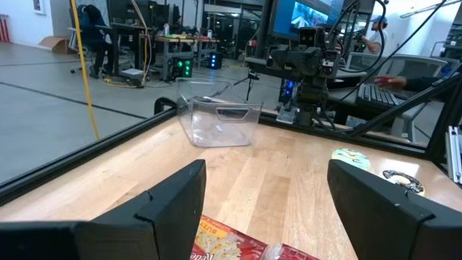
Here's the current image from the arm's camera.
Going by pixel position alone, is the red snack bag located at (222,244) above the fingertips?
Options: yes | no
no
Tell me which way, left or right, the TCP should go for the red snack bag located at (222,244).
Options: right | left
left
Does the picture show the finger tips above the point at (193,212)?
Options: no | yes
yes
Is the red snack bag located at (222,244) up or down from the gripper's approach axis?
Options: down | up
down
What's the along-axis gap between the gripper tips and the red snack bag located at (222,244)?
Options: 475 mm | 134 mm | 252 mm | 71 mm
134 mm
